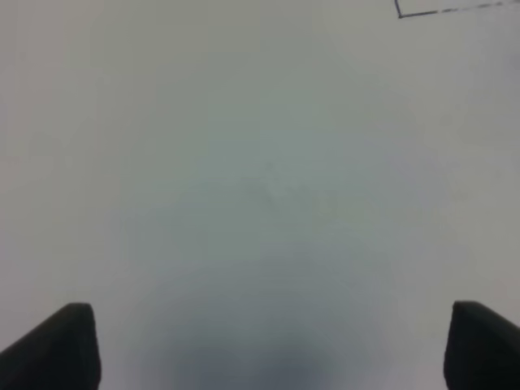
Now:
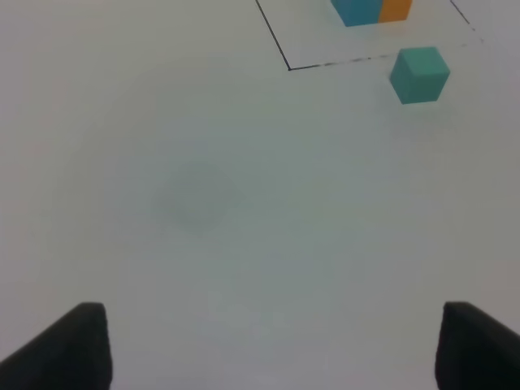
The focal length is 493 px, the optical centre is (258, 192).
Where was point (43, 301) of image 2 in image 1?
[137, 294]
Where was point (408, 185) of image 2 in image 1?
out of view
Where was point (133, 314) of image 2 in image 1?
[222, 317]
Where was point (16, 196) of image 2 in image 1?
[106, 173]
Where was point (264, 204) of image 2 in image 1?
[359, 201]
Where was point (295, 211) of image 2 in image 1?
[393, 213]
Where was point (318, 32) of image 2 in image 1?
out of view
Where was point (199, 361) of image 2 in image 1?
[285, 373]
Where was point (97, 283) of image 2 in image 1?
[187, 279]
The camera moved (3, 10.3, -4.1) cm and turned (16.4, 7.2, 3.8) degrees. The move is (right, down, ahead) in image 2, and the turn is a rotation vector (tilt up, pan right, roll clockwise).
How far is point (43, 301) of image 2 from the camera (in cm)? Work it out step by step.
Match in image 1: (137, 294)
Lens distortion: small
With the camera's turn undone = (137, 294) rotated by (-16.4, -7.2, -3.8) degrees = (63, 475)
Parallax in y = 475 − 301 = 174 px
Pixels from centre = 475 − 192 = 283 px
Depth = (focal length × move down − pixels from centre × move ahead) ÷ parallax = (493 × 10.3 − 283 × (-4.1)) ÷ 174 = (5077.9 − (-1160.3)) ÷ 174 = 6238.2 ÷ 174 = 35.9 cm
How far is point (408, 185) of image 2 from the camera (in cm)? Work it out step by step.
Match in image 1: out of view, so can't triangulate
Depth by eye ≈ 43.3 cm
